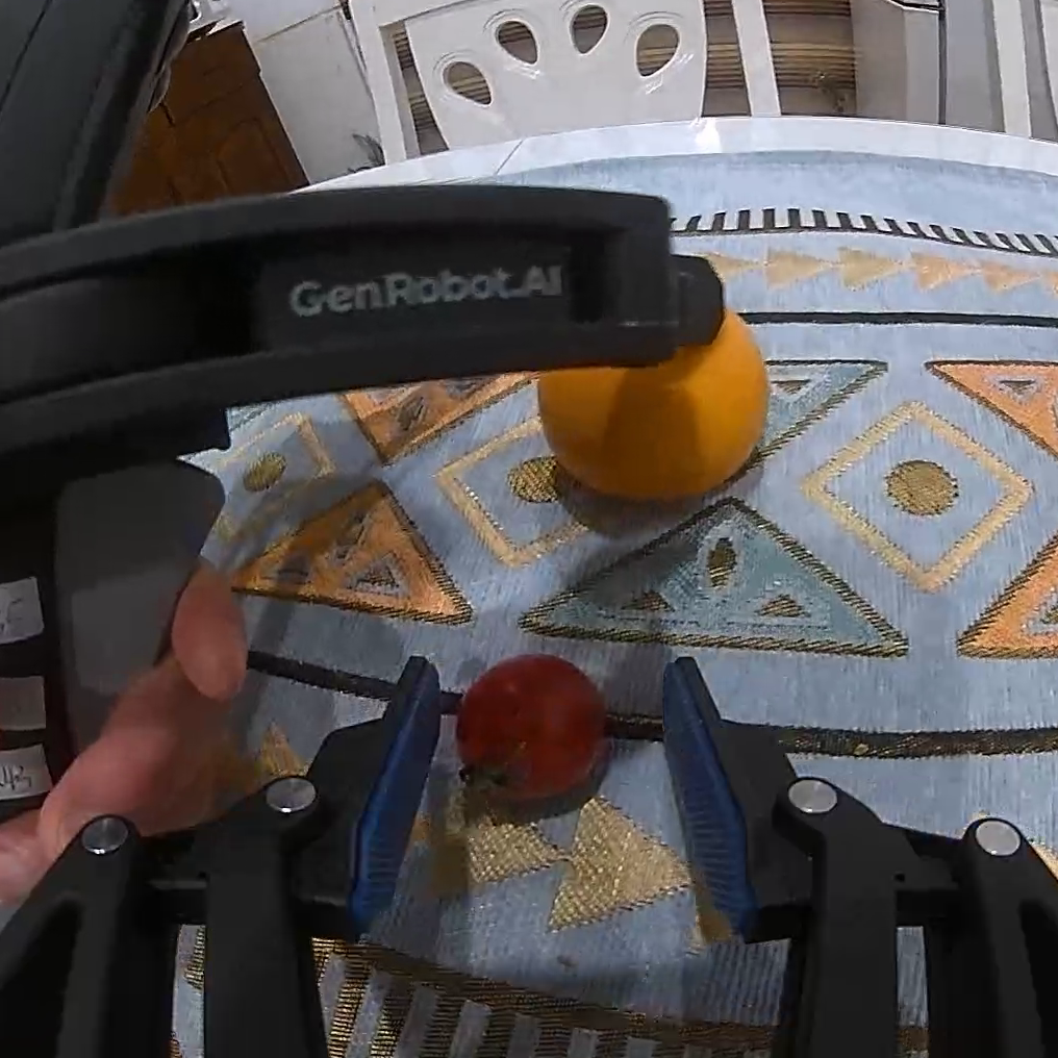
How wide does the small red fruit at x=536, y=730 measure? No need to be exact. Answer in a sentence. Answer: The span of the small red fruit at x=536, y=730 from edge to edge is 28 millimeters.
